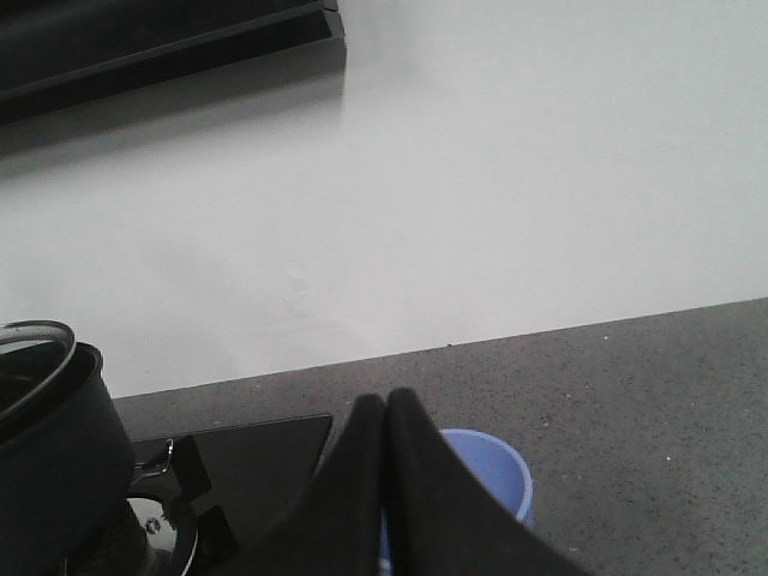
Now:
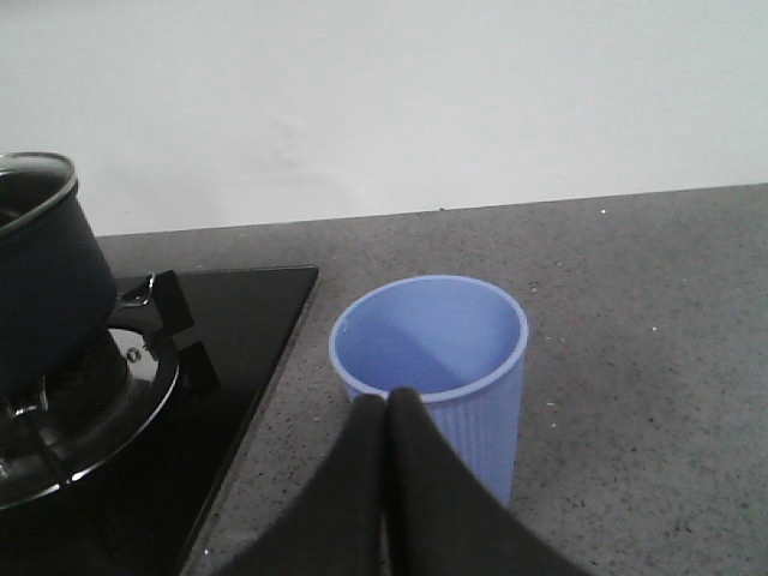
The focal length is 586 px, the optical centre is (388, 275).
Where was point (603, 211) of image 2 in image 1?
[605, 338]
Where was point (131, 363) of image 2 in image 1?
[150, 534]
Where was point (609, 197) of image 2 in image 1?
[609, 322]
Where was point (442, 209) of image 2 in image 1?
[449, 345]
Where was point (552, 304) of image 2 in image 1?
[565, 438]
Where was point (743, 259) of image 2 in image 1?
[747, 378]
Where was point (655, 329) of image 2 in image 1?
[669, 459]
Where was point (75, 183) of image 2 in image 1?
[98, 360]
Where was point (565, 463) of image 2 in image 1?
out of view
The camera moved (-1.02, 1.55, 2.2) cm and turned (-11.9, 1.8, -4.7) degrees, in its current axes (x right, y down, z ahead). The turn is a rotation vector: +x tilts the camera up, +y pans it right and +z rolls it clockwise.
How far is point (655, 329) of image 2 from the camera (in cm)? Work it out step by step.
Same point in image 1: (669, 459)
Lens distortion: small
Corrected for the turn = (669, 459) rotated by (11.9, -1.8, 4.7) degrees = (625, 350)
Parallax in x = 625 - 655 = -30 px
Pixels from centre = 625 - 388 = 237 px
Depth = (focal length * move right - pixels from centre * move ahead) / parallax = (586 * (-1.02) - 237 * 2.2) / (-30) = (-597.72 - 521.4) / (-30) = -1119.12 / (-30) = 37.3 cm
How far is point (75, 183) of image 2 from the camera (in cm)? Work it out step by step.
Same point in image 1: (98, 360)
Lens distortion: small
Corrected for the turn = (98, 360) rotated by (11.9, -1.8, 4.7) degrees = (75, 213)
Parallax in y = 213 - 183 = 30 px
Pixels from centre = 213 - 275 = -62 px
Depth = (focal length * move down - pixels from centre * move ahead) / parallax = (586 * 1.55 - (-62) * 2.2) / 30 = (908.3 - (-136.4)) / 30 = 1044.7 / 30 = 34.8 cm
